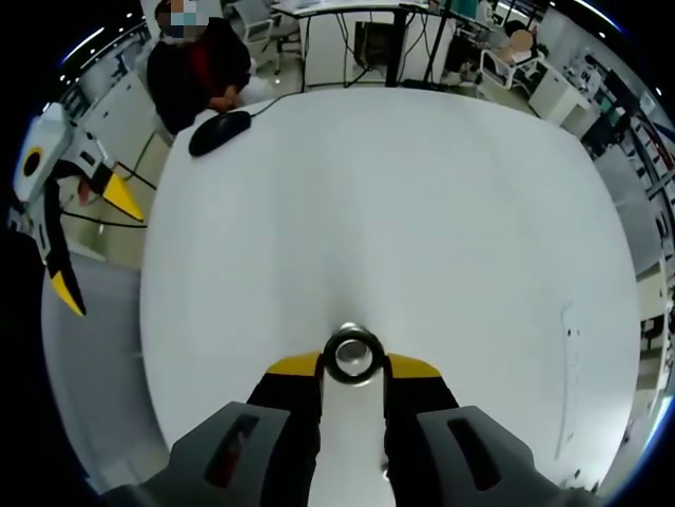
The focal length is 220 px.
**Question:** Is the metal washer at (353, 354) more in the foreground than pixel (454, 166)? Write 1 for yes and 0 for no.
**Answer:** 1

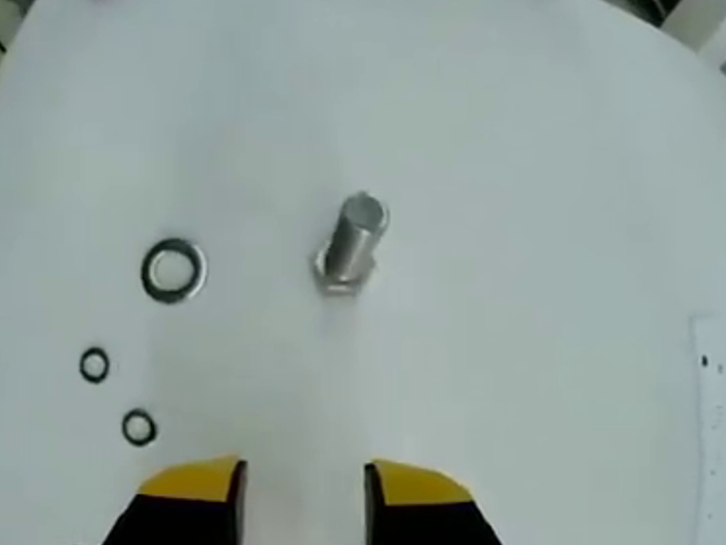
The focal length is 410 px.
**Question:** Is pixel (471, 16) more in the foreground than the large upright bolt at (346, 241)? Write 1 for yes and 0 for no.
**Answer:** 0

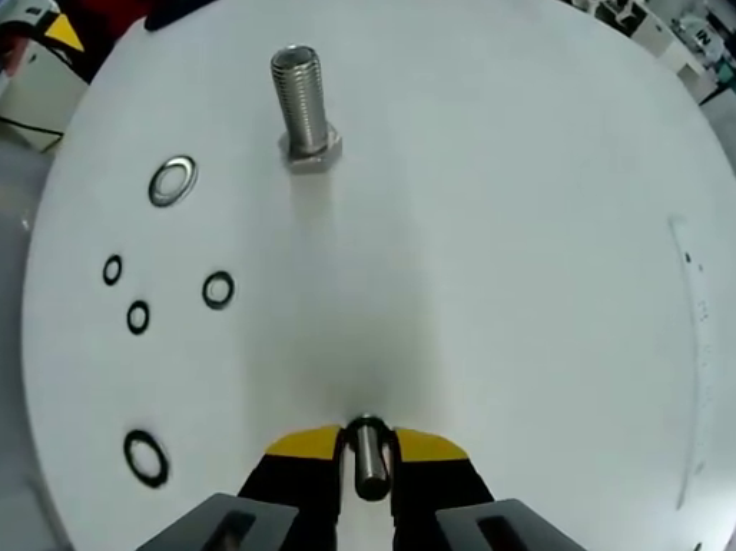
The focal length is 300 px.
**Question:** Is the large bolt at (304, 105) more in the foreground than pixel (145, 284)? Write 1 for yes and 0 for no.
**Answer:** 1

